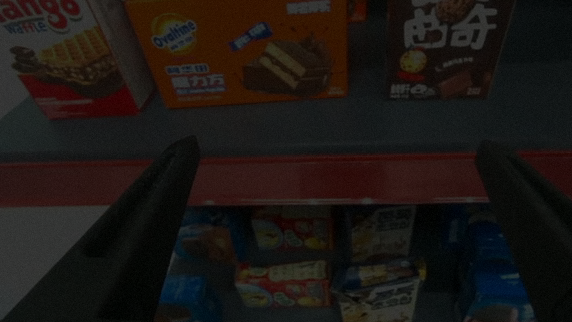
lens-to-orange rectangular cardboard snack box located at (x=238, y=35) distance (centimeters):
30.1
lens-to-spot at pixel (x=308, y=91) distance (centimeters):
33.2
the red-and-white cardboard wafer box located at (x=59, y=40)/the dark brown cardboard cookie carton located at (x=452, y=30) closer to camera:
dark brown cardboard cookie carton
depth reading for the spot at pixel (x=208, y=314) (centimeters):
58.4
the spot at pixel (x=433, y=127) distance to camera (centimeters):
28.8
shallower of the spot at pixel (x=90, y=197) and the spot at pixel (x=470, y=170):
spot at pixel (x=470, y=170)
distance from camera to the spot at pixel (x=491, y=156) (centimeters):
10.8
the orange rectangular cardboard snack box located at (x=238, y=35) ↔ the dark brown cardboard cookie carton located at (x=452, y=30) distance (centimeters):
17.1
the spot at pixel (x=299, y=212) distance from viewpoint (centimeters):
64.0
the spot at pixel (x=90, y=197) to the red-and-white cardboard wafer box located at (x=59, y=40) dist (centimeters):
13.8
